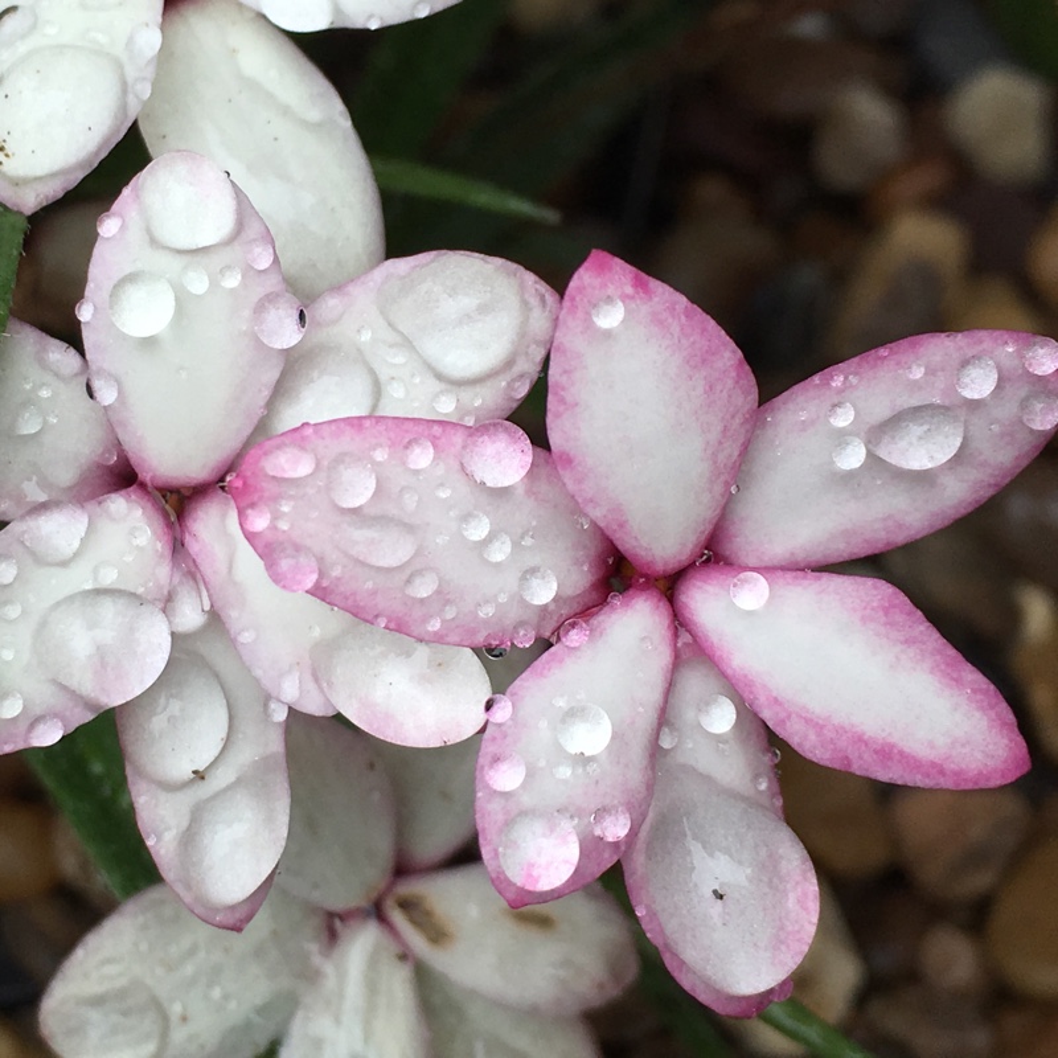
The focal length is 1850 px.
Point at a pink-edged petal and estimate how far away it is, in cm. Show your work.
Location: (422, 528)
Endpoints: (229, 483), (607, 570)
Size in pixels = √((607 - 229)² + (570 - 483)²) = 388 px
True size ≈ 1.4 cm
Depth = focal length × true size / size in pixels = 1850 × 1.4 / 388 = 6.7 cm
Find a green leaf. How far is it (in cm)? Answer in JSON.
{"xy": [97, 802], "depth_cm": 8.3}
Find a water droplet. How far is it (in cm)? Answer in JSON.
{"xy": [918, 437], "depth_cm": 6.9}
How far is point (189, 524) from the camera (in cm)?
7.0
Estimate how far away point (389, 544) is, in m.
0.066
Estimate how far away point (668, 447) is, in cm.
6.9
